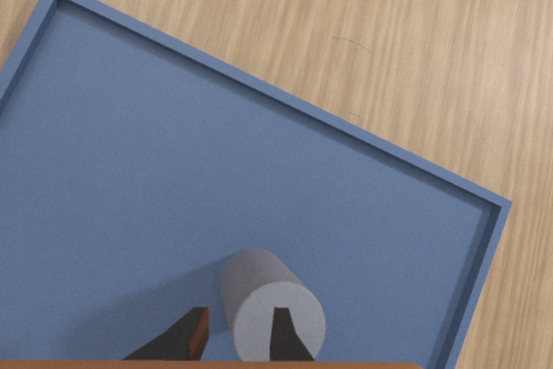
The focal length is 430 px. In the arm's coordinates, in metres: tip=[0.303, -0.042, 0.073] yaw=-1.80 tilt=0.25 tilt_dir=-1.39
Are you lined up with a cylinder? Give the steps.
Cylinder: at (256, 301)
Going straight down, the gripper lands at: (221, 259)
Offset right in the picture ≈ 0.008 m
Offset up in the picture ≈ -0.001 m
Picture right, in the arm's axes = (cos(yaw), sin(yaw)) = (cos(-1.80), sin(-1.80)) = (-0.227, -0.974)
Picture up, in the arm's axes = (-sin(yaw), cos(yaw)) = (0.974, -0.227)
Move = offset right * picture right + offset up * picture up = 0.008 * (-0.227, -0.974) + (-0.001) * (0.974, -0.227) = (-0.003, -0.008) m
New position = tip + move = (0.303, -0.042) + (-0.003, -0.008) = (0.300, -0.050) m
Length of the move = sqrt((-0.003)^2 + (-0.008)^2) = 0.009 m
Lined up (within 0.02 m)? 0.009 < 0.02, so yes
